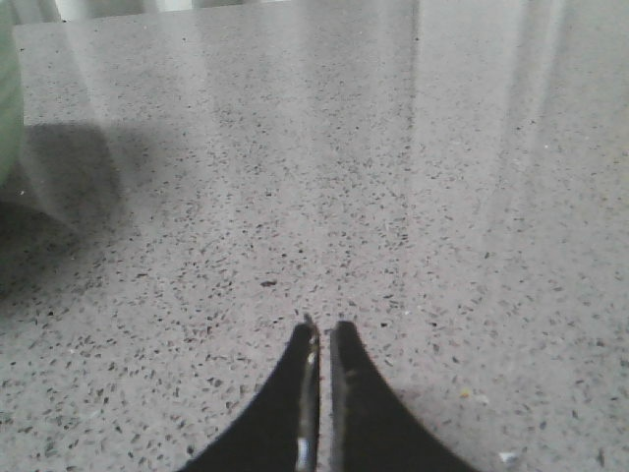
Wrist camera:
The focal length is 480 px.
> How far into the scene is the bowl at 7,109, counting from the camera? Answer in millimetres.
That's 201 mm.
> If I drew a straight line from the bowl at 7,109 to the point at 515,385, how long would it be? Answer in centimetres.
Estimated: 21.8 cm.
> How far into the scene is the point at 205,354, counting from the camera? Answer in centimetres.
16.4 cm or so.
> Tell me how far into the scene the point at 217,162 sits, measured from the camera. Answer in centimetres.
Around 27.2 cm.
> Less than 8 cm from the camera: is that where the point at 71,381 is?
No
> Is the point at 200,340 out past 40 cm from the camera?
No
